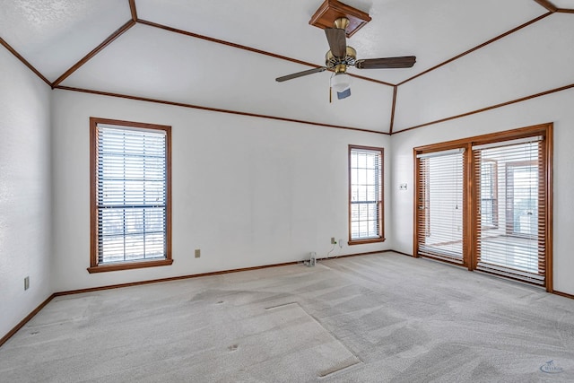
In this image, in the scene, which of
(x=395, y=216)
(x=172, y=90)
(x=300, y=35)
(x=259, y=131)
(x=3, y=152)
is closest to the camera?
(x=3, y=152)

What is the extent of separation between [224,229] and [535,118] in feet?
14.9

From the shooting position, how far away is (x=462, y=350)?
2.16 metres

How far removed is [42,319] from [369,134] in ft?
18.3

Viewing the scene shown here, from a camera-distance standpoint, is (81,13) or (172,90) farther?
(172,90)

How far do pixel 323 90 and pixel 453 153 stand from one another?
96.2 inches

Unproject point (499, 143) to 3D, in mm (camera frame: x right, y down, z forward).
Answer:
(3111, -697, 3852)

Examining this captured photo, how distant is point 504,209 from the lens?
151 inches

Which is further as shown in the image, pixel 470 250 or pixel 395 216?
pixel 395 216

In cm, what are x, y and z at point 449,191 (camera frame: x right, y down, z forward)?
(284, 0, 459)

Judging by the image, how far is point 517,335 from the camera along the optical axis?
7.77 feet

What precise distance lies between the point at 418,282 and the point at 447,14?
3.32m

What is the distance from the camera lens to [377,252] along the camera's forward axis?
17.9 feet

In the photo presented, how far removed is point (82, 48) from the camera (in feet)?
9.40

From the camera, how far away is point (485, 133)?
396cm

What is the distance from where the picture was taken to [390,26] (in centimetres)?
297

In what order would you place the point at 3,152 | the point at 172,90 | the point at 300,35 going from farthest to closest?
1. the point at 172,90
2. the point at 300,35
3. the point at 3,152

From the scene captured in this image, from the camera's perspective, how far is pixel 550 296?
320 centimetres

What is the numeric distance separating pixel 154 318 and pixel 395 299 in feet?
8.90

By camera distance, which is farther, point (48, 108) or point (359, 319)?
point (48, 108)

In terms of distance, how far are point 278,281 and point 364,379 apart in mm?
2062

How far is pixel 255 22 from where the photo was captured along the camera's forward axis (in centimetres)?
287

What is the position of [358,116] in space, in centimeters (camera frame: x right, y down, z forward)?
(134, -142, 495)
